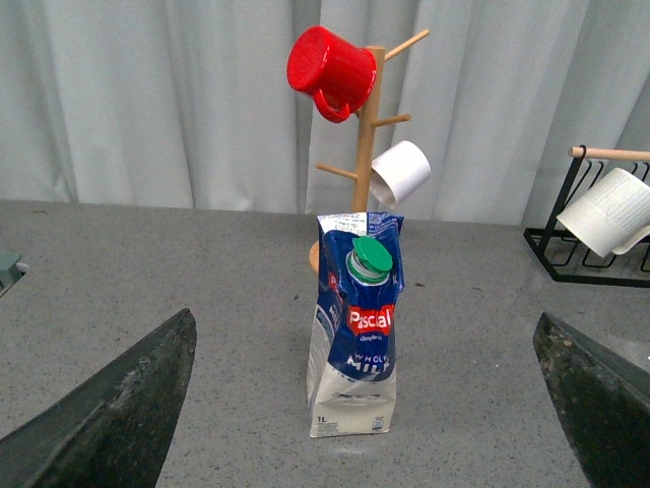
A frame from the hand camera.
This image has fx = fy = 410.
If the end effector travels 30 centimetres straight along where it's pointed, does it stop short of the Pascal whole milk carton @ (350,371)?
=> No.
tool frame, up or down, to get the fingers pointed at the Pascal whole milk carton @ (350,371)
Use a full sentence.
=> To aim directly at the Pascal whole milk carton @ (350,371), the end effector must shift, in its own frame, down.
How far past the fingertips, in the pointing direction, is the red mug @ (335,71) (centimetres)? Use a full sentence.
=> Ignoring sideways offset, the red mug @ (335,71) is ahead of the fingertips along the gripper's pointing direction by 35.6 centimetres.
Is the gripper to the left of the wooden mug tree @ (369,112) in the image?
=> Yes.
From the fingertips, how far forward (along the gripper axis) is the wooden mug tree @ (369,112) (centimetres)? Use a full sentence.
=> The forward offset of the wooden mug tree @ (369,112) from the gripper's fingertips along the tool axis is 40.8 centimetres.
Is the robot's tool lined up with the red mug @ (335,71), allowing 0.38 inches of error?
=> No.
